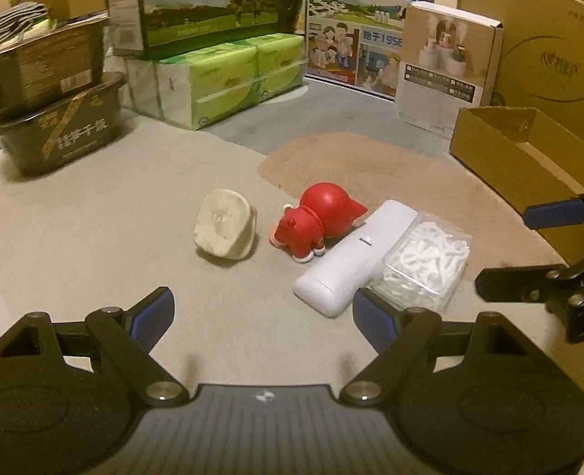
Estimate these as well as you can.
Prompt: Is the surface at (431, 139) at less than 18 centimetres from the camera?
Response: No

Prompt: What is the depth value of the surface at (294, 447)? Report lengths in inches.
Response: Around 1.9 inches

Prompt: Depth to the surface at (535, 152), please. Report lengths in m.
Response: Around 0.434 metres

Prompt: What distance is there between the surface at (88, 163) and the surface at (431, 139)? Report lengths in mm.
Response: Around 455 millimetres

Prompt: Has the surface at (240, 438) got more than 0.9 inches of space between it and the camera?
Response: Yes

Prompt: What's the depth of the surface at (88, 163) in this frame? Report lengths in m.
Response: Around 0.357 metres

